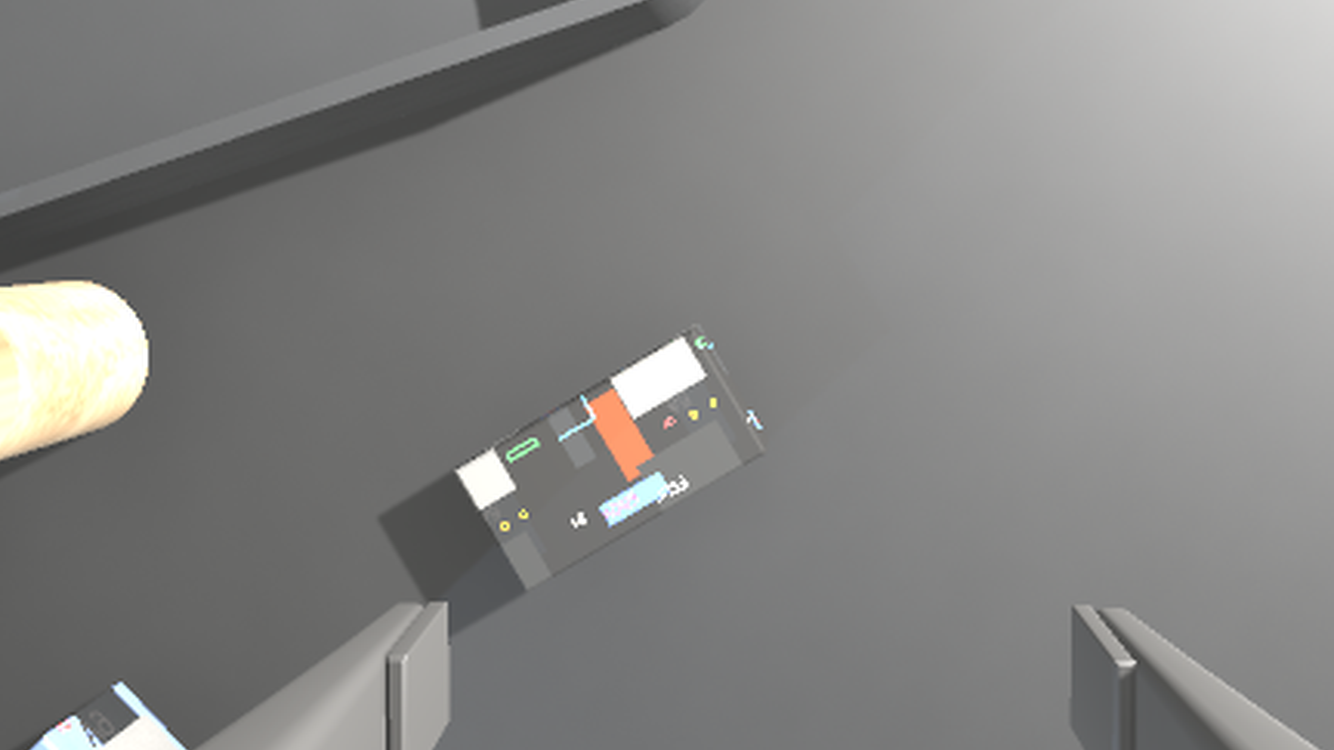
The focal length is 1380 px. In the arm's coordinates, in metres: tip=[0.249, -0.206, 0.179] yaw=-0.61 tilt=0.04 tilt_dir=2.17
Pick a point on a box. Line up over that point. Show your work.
Box: pixel (612, 458)
Going straight down, the gripper lands at: (784, 400)
Error right in the picture ≈ -0.043 m
Error up in the picture ≈ -0.012 m
Picture right, in the arm's axes = (cos(yaw), sin(yaw)) = (cos(-0.61), sin(-0.61)) = (0.820, -0.573)
Picture up, in the arm's axes = (-sin(yaw), cos(yaw)) = (0.573, 0.820)
Move = error right × picture right + error up × picture up = -0.043 × (0.820, -0.573) + (-0.012) × (0.573, 0.820) = (-0.042, 0.015) m
Target = tip + move = (0.249, -0.206) + (-0.042, 0.015) = (0.207, -0.191) m
Distance to move = √((-0.042)² + 0.015²) = 0.045 m
Lined up before the move (within 0.02 m)? 0.045 ≥ 0.02, so no
